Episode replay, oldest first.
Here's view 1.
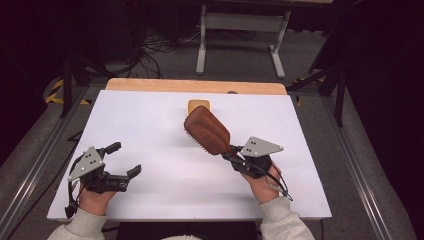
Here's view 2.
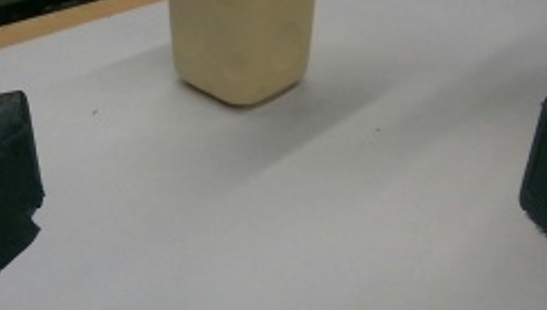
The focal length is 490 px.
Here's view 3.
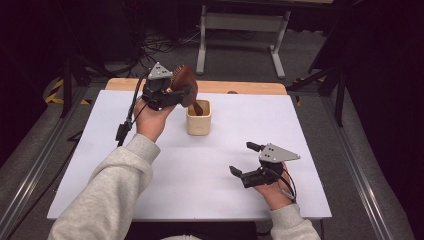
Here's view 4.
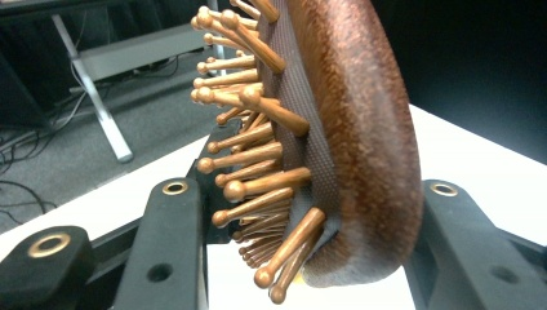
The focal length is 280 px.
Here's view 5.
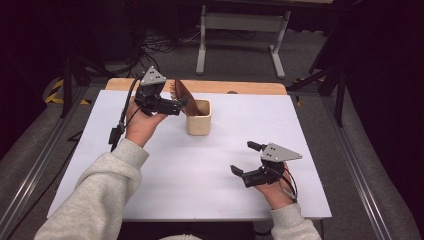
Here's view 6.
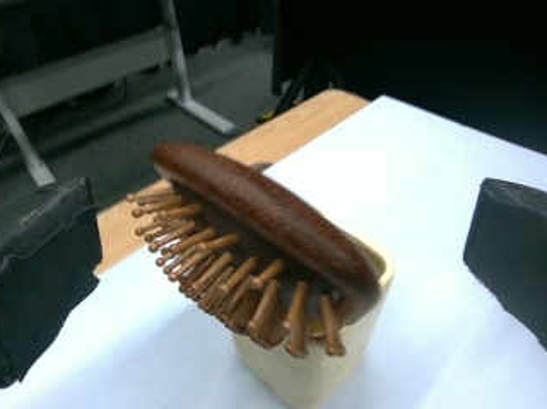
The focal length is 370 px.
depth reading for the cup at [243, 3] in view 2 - 28.8 cm
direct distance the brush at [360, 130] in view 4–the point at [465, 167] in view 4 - 44.1 cm
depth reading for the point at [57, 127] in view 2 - 31.5 cm
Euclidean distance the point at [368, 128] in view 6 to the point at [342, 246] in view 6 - 45.4 cm
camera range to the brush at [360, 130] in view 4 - 5.6 cm
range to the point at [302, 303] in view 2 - 21.9 cm
